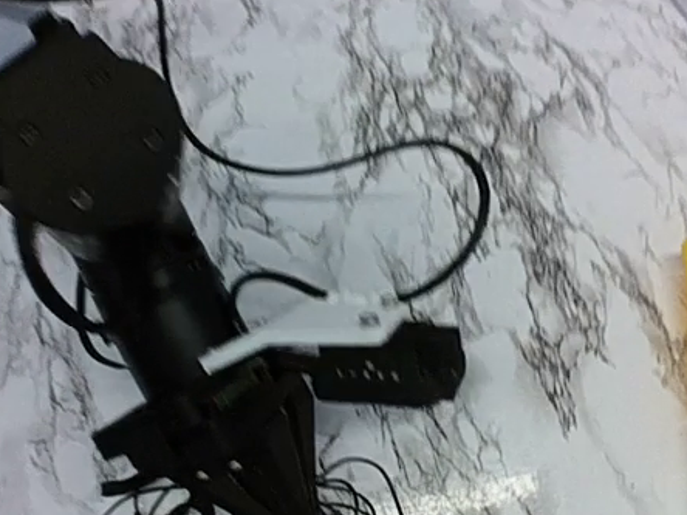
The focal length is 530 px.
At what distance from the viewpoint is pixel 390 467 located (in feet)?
0.892

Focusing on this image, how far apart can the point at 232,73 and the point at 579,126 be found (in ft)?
0.905

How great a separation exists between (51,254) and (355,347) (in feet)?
0.806

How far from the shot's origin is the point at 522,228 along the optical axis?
342 mm

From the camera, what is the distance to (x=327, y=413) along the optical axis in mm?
284

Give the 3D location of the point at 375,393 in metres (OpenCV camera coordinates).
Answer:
(0.011, 0.048, 0.183)

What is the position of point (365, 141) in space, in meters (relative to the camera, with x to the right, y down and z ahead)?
(0.016, -0.081, 0.369)

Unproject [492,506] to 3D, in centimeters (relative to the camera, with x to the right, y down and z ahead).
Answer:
(8.2, 13.5, 26.2)

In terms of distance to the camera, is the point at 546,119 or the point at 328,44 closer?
the point at 546,119

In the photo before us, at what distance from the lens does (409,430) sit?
11.08 inches

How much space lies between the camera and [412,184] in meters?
0.353

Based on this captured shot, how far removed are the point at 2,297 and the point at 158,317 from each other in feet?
0.610

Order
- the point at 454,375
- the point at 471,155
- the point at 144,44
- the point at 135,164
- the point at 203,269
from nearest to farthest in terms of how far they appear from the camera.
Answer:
1. the point at 135,164
2. the point at 454,375
3. the point at 203,269
4. the point at 471,155
5. the point at 144,44

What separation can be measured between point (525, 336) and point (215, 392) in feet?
0.648

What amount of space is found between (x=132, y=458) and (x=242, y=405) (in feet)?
0.163

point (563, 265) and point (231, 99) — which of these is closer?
point (563, 265)

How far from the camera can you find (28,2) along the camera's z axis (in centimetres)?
17.2

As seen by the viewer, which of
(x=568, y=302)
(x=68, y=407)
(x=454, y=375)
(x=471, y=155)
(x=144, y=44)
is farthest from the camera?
(x=144, y=44)

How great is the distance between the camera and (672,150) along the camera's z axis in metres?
0.384

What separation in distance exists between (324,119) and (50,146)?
0.849 ft

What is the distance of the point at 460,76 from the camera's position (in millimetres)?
404

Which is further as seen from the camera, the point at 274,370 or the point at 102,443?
the point at 274,370

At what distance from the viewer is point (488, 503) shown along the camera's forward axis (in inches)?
10.37
